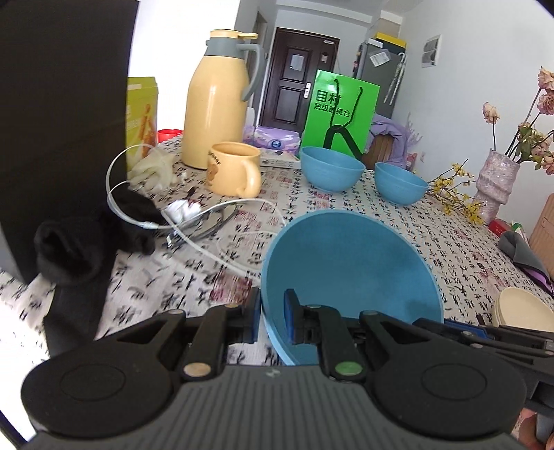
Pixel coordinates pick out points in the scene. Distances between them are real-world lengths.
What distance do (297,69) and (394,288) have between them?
5.085m

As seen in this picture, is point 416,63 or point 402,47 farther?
point 402,47

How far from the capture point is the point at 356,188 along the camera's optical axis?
0.621 metres

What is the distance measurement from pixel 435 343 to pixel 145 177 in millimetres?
482

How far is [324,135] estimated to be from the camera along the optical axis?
0.662 meters

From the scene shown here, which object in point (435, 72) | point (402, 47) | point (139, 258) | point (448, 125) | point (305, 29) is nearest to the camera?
point (139, 258)

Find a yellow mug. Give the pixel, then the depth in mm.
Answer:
(233, 170), 420 mm

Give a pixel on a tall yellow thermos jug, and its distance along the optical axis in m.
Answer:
[216,100], 0.471 m

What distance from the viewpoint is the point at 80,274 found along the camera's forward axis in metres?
0.211

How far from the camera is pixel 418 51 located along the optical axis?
200.8cm

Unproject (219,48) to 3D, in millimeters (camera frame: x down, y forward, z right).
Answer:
(-374, 429, -113)

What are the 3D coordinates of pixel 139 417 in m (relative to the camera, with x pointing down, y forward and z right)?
(0.039, 0.038, -0.028)

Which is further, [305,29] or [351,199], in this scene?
[305,29]

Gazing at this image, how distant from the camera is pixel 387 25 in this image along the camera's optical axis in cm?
261.0

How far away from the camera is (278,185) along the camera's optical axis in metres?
0.538

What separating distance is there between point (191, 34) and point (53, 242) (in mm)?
3060

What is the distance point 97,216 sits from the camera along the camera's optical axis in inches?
10.01

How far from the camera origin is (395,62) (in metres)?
2.425

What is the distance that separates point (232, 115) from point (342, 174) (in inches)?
10.17
